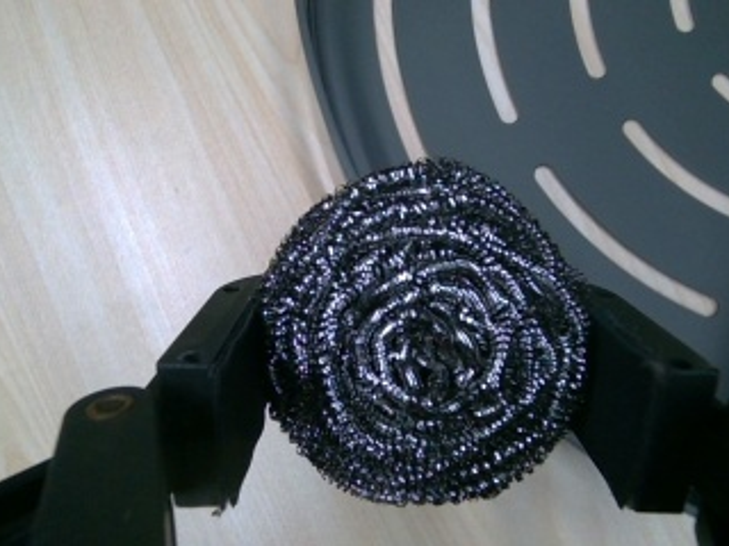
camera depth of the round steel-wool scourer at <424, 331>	6.9 centimeters
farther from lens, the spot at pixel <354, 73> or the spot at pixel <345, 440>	the spot at pixel <354, 73>
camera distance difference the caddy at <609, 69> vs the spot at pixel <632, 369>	13.4 centimeters
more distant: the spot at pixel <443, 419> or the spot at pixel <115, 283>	the spot at pixel <115, 283>
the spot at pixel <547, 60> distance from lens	20.1 centimeters
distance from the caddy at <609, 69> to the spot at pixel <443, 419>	18.9 centimeters
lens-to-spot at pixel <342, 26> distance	20.2 centimeters
